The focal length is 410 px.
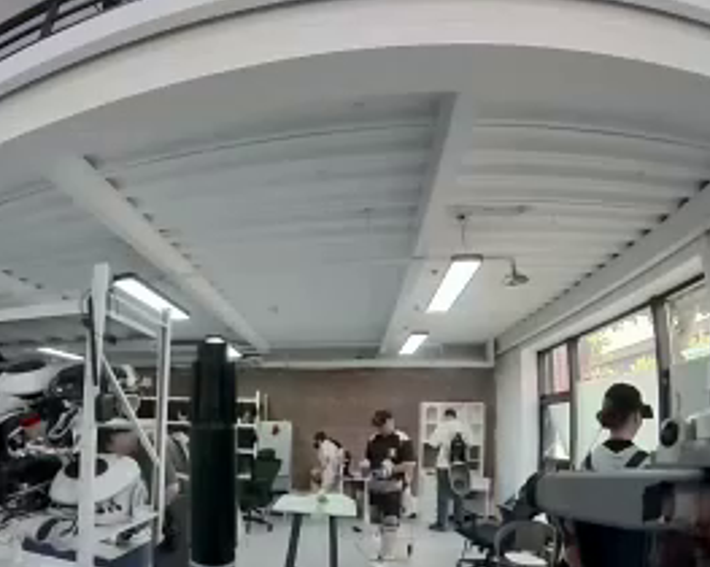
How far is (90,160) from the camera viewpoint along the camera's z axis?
208.3 centimetres

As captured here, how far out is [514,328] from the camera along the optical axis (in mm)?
5953

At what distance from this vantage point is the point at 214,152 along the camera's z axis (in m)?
2.260

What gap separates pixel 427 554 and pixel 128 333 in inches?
172.97

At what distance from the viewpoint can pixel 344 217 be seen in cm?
312.1

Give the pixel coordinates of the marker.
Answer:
(214, 519)

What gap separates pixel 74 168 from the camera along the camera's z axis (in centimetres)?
196.7

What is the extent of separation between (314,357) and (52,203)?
4.002 meters

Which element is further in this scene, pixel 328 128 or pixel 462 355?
pixel 462 355

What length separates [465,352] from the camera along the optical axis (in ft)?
19.717

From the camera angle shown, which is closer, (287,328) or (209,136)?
(209,136)

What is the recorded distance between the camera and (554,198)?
2931mm

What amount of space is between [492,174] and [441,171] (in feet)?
1.916

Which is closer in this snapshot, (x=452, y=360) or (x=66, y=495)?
(x=66, y=495)

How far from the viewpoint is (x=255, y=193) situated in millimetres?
2700

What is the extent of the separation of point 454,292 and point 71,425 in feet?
9.987

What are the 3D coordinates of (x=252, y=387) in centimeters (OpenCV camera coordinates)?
(-144.8, 149.0, 566.9)

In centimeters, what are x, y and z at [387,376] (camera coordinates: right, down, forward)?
(48.7, 128.7, 581.9)
